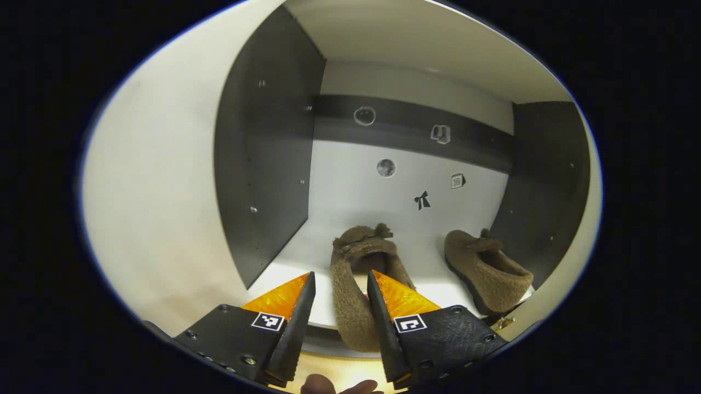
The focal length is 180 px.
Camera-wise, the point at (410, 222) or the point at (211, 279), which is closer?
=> point at (211, 279)
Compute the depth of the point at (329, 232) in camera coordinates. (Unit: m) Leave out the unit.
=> 0.361
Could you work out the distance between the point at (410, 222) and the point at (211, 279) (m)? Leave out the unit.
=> 0.361
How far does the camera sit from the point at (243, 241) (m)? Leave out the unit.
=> 0.167
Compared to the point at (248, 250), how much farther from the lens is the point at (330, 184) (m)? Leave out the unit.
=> 0.170
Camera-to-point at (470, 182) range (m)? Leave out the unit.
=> 0.318
